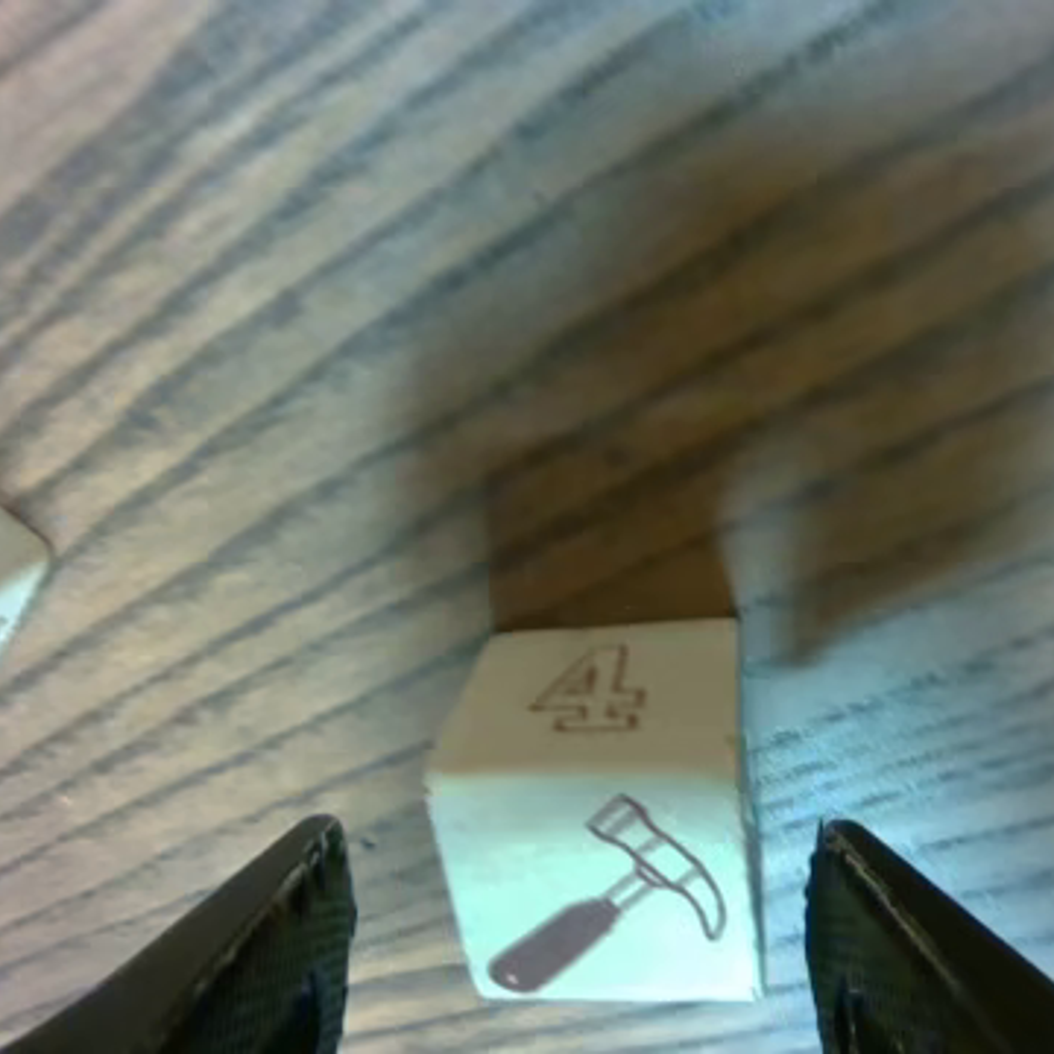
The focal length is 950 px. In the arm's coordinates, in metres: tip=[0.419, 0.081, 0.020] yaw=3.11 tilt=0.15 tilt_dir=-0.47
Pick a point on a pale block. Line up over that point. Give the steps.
Pale block: at (587, 771)
Spot straight below the gripper: (572, 870)
Gap right in the image ≈ 0.002 m
Gap up in the image ≈ 0.015 m
Image right, in the arm's axes = (cos(yaw), sin(yaw)) = (cos(3.11), sin(3.11)) = (-1.000, 0.032)
Image up, in the arm's axes = (-sin(yaw), cos(yaw)) = (-0.032, -1.000)
Move = gap right × image right + gap up × image up = 0.002 × (-1.000, 0.032) + 0.015 × (-0.032, -1.000) = (-0.002, -0.015) m
Goal = tip + move = (0.419, 0.081) + (-0.002, -0.015) = (0.417, 0.066) m
Length of the move = √((-0.002)² + (-0.015)²) = 0.015 m
Lined up already (within 0.02 m)? 0.015 < 0.02, so yes
